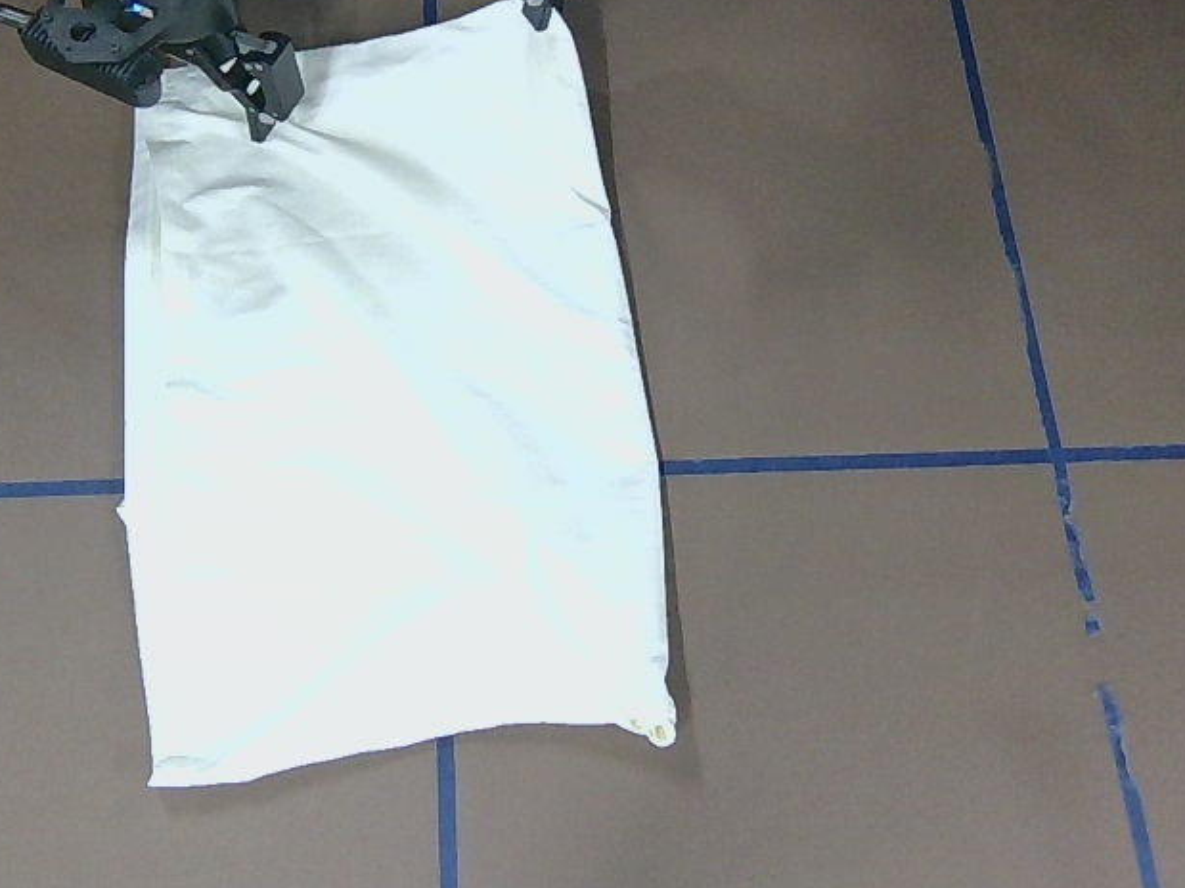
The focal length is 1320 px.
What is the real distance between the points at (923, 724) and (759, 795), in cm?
10.9
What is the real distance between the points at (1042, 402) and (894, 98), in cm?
24.6
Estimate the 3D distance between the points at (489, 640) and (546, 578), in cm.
4.9
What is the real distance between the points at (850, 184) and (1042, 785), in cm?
40.6
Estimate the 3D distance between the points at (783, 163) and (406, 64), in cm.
27.5
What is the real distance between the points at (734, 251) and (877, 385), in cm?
13.2
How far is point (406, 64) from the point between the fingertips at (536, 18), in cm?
9.6
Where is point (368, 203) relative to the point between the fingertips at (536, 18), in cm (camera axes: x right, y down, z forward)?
-11.4, 12.6, -0.3
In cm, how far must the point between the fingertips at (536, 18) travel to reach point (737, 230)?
20.1
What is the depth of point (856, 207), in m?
0.927
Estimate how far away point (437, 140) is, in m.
0.912
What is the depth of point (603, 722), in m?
0.774
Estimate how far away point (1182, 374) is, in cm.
88.4
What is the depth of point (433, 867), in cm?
73.7
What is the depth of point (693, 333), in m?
0.881
